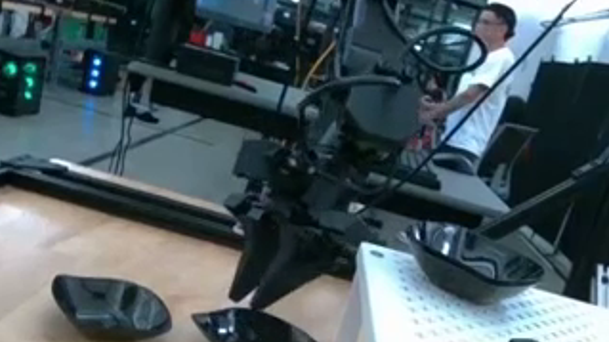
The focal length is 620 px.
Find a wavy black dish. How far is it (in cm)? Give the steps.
Pixel: (113, 308)
Edge pixels: (58, 305), (169, 312)
Span in the image = √((169 − 58)² + (312 − 305)²) = 111 px
Physical span ≈ 8.2 cm
Distance = focal length × physical span / span in the image = 620 × 8.2 / 111 = 45.8 cm
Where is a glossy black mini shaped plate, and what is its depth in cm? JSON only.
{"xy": [249, 333], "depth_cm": 50.1}
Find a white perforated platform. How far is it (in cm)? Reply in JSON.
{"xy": [440, 337], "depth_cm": 29.7}
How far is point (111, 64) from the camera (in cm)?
486.4
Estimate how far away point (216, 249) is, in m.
0.741
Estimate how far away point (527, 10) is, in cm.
465.2
